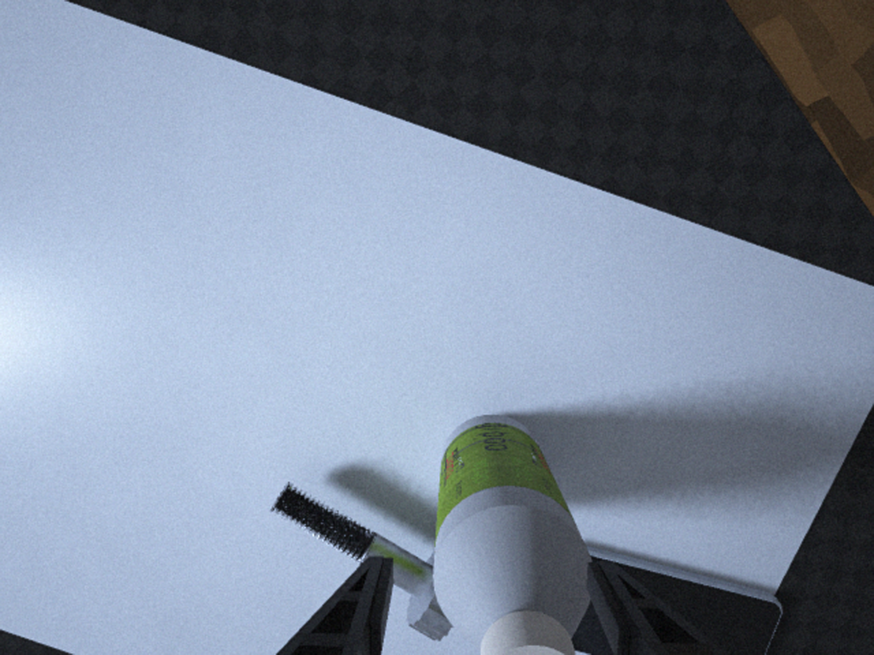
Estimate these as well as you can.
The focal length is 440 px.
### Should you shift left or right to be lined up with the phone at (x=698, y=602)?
right

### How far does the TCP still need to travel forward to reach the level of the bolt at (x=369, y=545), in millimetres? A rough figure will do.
roughly 143 millimeters

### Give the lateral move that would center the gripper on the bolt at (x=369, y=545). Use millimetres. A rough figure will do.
left 56 millimeters

